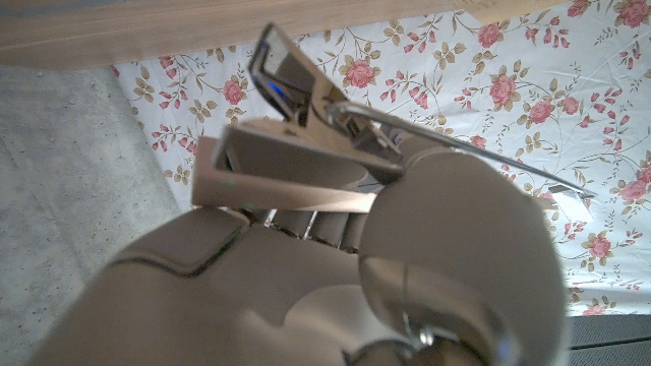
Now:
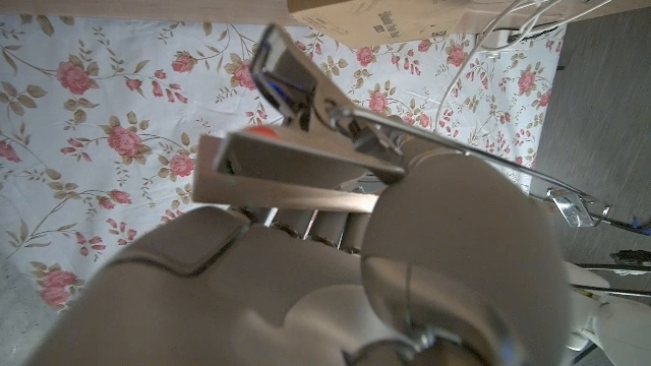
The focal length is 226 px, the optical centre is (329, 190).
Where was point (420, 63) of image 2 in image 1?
[570, 32]
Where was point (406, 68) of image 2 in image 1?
[547, 42]
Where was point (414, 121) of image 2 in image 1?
[554, 107]
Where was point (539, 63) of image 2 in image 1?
out of view
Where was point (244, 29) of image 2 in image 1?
[358, 31]
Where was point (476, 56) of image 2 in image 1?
out of view
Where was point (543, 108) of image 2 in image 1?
out of view
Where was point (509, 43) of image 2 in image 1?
out of view
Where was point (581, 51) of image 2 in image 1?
out of view
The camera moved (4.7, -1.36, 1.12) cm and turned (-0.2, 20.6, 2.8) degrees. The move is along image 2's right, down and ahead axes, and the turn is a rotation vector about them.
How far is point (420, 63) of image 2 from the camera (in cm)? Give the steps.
Same point in image 1: (570, 32)
Lens distortion: small, but non-square pixels can throw off triangulation
Depth by eye ~ 62.5 cm
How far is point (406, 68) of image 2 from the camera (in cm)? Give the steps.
Same point in image 1: (547, 42)
Lens distortion: small, but non-square pixels can throw off triangulation
Depth by eye ~ 61.3 cm
